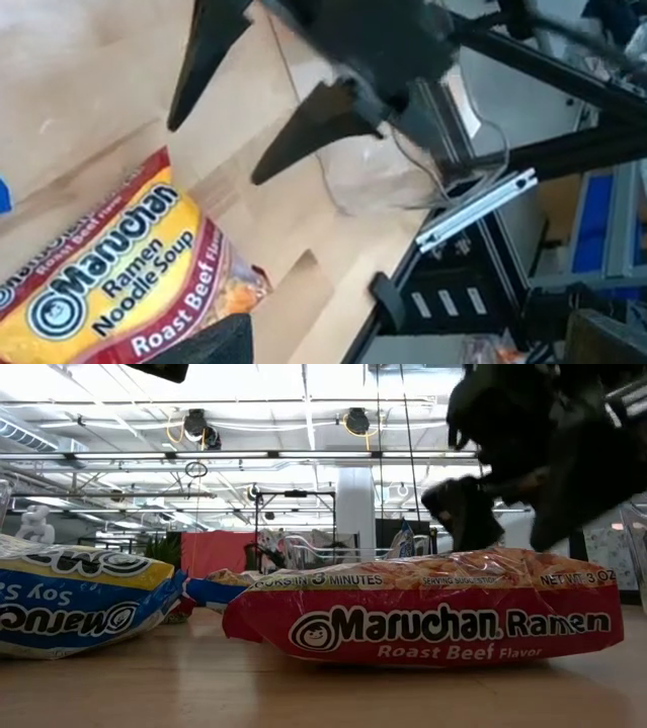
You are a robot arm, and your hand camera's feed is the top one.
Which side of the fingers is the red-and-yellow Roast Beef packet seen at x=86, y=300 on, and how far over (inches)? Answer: 5.4 in left.
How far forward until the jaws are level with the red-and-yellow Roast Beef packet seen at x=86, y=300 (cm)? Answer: 11.9 cm.
